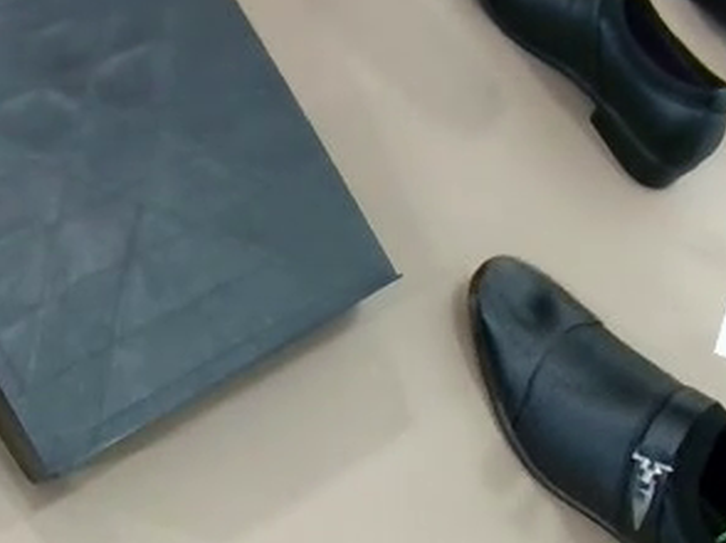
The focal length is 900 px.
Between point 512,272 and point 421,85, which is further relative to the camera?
point 421,85

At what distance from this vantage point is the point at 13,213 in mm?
405

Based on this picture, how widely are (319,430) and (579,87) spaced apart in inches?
14.24

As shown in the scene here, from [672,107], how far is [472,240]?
0.175 m

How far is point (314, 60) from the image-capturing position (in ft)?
2.023

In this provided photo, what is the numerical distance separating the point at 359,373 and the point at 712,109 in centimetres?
31.3

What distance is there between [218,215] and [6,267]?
11.1 cm

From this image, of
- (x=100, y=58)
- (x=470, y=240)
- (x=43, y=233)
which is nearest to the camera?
(x=43, y=233)

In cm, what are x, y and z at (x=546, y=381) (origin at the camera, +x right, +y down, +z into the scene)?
(10.8, 6.2, 51.0)

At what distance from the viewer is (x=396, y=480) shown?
0.495 m

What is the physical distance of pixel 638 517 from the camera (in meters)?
0.469

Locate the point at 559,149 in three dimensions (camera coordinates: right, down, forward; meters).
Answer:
(0.145, -0.092, 0.649)

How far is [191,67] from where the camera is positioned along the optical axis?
464mm

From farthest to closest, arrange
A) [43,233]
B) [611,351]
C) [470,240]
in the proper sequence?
[470,240] > [611,351] > [43,233]

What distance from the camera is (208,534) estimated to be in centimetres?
45.0

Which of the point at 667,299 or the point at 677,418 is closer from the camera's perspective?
the point at 677,418

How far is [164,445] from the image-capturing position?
465mm

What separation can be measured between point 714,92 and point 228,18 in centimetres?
33.3

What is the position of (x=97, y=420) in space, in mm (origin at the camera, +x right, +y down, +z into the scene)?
(-124, 68, 399)

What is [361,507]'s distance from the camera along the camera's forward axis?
48.2cm

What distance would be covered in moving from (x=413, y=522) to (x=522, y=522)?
6.9 cm

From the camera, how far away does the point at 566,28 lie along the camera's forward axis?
2.058ft
